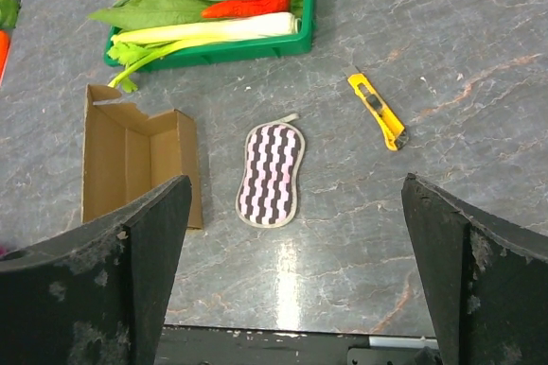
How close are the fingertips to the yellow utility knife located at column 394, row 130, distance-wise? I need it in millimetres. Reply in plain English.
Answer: About 370 millimetres from the yellow utility knife located at column 394, row 130.
